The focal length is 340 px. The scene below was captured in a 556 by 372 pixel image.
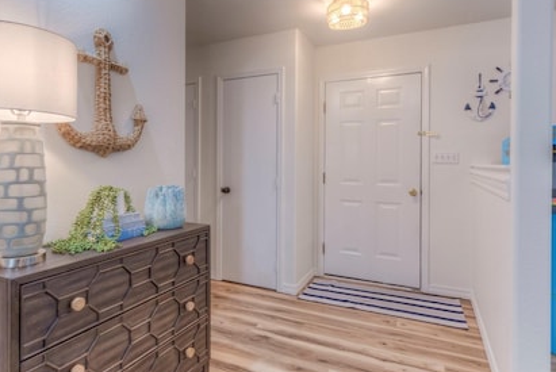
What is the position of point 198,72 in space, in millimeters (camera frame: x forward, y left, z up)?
(3285, 815, 1155)

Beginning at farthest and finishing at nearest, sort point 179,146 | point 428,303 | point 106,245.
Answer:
point 428,303
point 179,146
point 106,245

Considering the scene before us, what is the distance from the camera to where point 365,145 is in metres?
3.32

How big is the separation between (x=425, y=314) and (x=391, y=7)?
7.66ft

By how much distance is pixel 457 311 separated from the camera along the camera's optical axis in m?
2.82

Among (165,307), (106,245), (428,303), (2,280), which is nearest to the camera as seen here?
(2,280)

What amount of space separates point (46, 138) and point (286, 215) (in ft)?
6.73

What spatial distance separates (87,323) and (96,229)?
13.3 inches

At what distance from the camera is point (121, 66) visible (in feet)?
5.29

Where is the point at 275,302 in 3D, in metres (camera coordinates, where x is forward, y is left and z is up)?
(2.89, 0.04, -0.95)

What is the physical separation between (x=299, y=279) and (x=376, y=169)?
1252mm

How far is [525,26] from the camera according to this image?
1.42 meters

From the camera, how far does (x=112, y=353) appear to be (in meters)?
1.29

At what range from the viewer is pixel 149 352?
4.78 feet

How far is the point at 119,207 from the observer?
1.69 meters

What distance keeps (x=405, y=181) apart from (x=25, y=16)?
2.99m

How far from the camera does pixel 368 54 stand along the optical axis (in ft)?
10.6

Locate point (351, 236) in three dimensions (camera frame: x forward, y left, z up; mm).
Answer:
(3438, -698, -474)

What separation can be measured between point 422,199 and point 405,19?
1.55m

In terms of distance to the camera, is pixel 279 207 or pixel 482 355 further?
pixel 279 207

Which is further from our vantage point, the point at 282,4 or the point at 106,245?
the point at 282,4

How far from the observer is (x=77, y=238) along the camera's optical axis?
125 centimetres

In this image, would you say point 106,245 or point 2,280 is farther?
point 106,245
